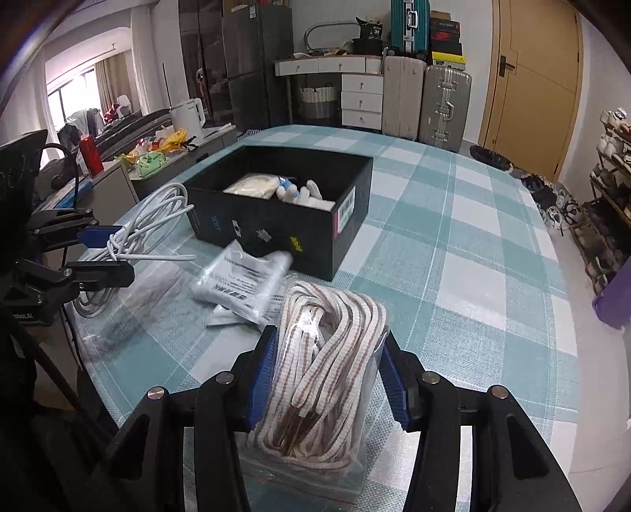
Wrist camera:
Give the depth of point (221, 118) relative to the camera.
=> Point (221, 118) is at a depth of 235.0 cm.
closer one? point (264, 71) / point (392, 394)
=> In the depth comparison of point (264, 71) and point (392, 394), the closer one is point (392, 394).
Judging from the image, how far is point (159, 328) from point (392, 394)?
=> The vector from point (159, 328) to point (392, 394) has a length of 20.6 cm.
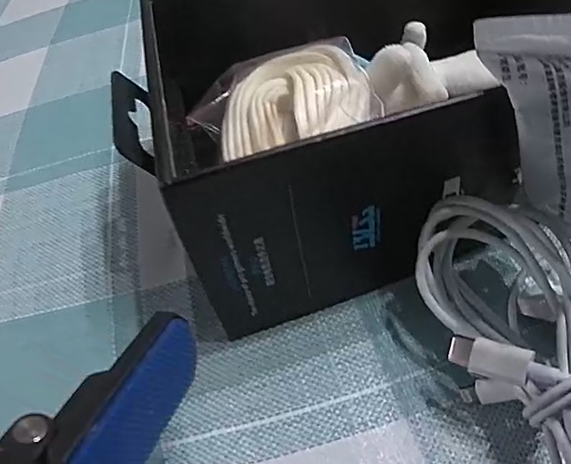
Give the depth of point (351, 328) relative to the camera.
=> Point (351, 328) is at a depth of 17.3 cm.
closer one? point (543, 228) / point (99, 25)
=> In the depth comparison of point (543, 228) and point (99, 25), the closer one is point (543, 228).
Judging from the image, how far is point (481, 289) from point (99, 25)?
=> The vector from point (481, 289) to point (99, 25) has a length of 31.6 cm.
